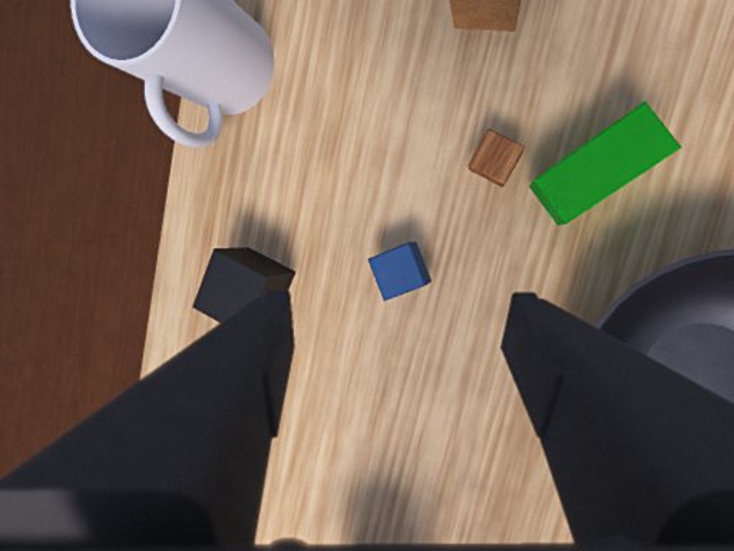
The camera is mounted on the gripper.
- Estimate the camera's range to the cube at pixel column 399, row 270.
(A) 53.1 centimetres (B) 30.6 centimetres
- B
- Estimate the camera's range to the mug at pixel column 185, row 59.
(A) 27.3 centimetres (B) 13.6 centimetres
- A
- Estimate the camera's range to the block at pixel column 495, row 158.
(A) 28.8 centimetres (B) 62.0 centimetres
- A
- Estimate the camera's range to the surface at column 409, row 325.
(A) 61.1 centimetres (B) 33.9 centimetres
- B
